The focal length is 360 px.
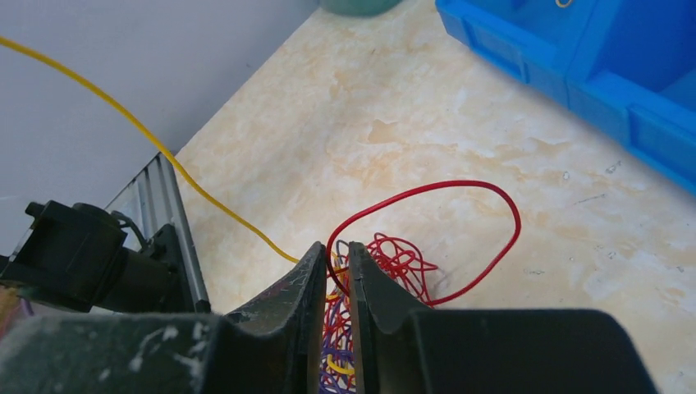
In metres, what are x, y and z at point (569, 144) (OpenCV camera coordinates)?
(0.151, -0.038, 0.240)

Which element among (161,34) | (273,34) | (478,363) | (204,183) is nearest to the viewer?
(478,363)

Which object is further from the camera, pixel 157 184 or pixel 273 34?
pixel 273 34

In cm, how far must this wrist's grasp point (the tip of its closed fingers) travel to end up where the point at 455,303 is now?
11.9

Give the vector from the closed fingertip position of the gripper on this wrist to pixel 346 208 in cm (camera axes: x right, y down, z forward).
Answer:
(0.3, -1.2, 17.3)

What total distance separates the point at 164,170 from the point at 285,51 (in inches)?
10.82

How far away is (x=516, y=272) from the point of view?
21.9cm

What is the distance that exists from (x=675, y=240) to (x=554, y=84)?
10.9cm

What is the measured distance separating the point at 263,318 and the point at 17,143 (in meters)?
0.66

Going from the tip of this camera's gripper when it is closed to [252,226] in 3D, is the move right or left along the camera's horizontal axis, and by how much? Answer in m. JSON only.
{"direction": "left", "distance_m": 0.098}

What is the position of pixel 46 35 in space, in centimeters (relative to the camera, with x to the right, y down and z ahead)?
(-40.5, -22.0, 47.1)

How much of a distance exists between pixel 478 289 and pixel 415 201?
0.09 m

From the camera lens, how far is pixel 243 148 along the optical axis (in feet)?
1.56

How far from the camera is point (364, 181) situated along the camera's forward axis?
12.81 inches

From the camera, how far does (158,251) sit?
0.43 meters

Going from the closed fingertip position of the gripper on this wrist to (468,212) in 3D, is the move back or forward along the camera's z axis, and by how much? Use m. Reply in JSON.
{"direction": "forward", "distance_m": 0.107}

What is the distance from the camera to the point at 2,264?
0.944 feet

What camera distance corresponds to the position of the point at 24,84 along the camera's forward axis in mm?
486

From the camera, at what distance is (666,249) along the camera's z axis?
7.28 inches

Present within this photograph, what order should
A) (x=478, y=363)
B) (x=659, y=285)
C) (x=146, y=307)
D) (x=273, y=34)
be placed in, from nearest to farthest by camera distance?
(x=478, y=363)
(x=659, y=285)
(x=146, y=307)
(x=273, y=34)

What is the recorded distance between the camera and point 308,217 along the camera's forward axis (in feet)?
1.12

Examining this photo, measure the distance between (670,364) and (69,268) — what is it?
416mm

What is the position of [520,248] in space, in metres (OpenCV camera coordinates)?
(0.110, 0.031, 0.224)

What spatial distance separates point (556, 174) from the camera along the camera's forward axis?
0.23m

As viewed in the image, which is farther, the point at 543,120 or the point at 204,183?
the point at 204,183

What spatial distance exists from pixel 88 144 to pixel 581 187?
0.66 metres
